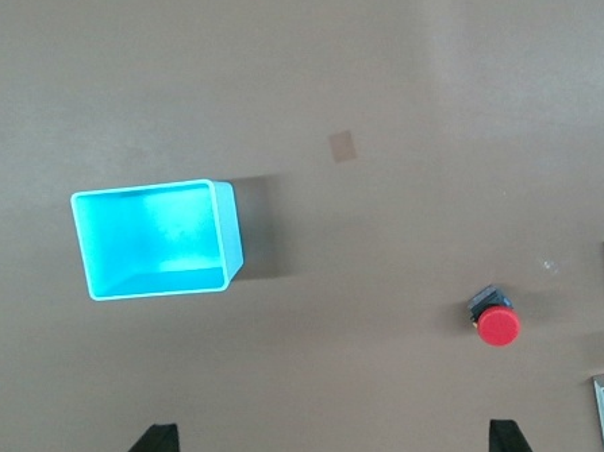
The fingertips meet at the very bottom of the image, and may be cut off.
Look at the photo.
(1) Estimate how much forward motion is left before the fingertips draw level with the red button at column 499, row 321. Measure in metres.
Solution: 0.316 m
(2) How far do I need to slide sideways to line up with the red button at column 499, row 321? Measure in metres.
Solution: 0.128 m right
